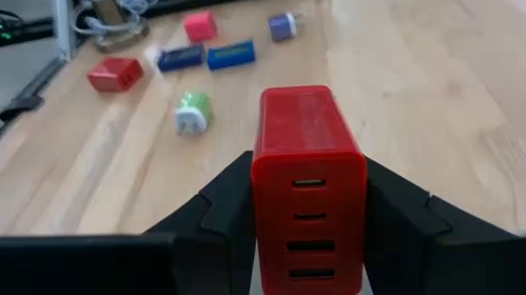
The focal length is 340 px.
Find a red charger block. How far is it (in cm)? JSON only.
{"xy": [115, 74], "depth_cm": 43.9}
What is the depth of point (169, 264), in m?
0.04
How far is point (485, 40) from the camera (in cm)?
37.5
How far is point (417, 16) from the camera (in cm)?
44.3
